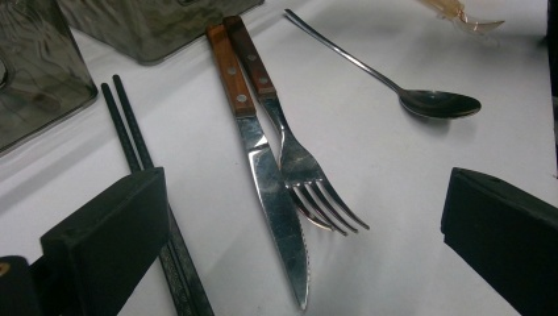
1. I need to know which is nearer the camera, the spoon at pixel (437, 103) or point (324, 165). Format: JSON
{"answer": "point (324, 165)"}
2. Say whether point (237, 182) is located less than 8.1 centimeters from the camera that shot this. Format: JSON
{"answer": false}
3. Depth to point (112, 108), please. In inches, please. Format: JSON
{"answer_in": 6.7}
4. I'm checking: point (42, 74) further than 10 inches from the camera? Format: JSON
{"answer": false}
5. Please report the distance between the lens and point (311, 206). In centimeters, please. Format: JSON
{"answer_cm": 13.9}
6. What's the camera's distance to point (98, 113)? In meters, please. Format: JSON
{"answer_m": 0.167}
